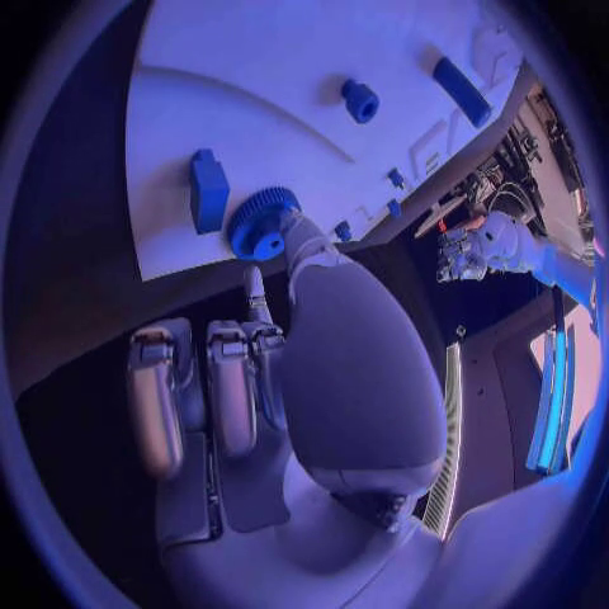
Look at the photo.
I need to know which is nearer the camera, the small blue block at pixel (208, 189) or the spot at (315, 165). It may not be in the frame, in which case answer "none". small blue block at pixel (208, 189)
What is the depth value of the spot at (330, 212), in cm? 17.9
